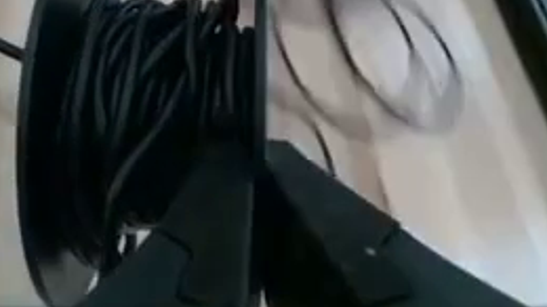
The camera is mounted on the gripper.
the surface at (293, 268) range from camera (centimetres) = 8.6
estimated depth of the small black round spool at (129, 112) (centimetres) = 10.8
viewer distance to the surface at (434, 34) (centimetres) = 37.0
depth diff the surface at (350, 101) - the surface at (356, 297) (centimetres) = 23.7
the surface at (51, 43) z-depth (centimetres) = 10.9
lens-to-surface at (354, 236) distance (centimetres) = 7.5
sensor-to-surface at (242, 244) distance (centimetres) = 7.3
